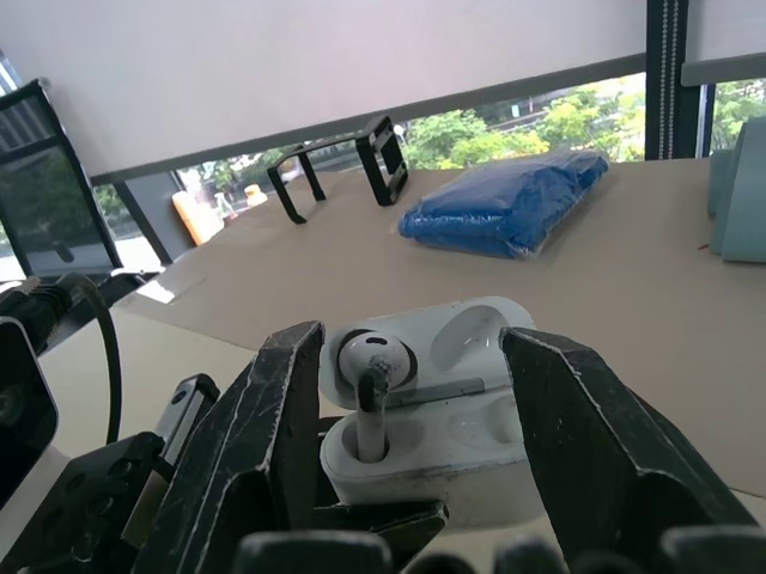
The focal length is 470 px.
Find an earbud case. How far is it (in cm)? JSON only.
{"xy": [467, 459], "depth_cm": 9.6}
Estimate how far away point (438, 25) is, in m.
0.753
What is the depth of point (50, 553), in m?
0.120
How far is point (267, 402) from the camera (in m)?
0.068
